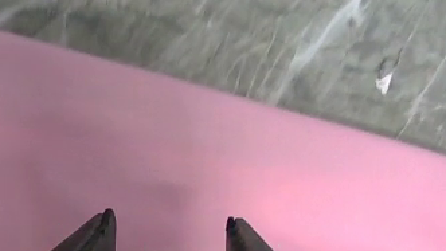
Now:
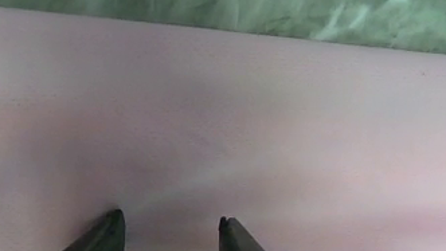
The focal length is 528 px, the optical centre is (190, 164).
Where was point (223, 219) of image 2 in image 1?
on the gripper
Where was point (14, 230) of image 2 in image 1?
[10, 56]
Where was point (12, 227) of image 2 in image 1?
[9, 53]
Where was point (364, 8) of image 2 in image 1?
out of view
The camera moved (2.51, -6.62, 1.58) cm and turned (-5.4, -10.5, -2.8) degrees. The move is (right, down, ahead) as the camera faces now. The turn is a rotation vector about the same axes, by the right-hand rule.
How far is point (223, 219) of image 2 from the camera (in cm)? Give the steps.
Same point in image 1: it moves with the camera, so can't triangulate
Depth by eye ~ 14.6 cm
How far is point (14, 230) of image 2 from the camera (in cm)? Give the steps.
Same point in image 1: (10, 56)
Lens distortion: small
With the camera's turn undone = (10, 56) rotated by (5.4, 10.5, 2.8) degrees = (116, 3)
Parallax in y = 3 - 230 = -227 px
Pixels from centre = 3 - 164 = -161 px
Depth = (focal length * move down - pixels from centre * move ahead) / parallax = (528 * (-6.62) - (-161) * 1.58) / (-227) = (-3495.36 - (-254.38)) / (-227) = -3240.98 / (-227) = 14.3 cm
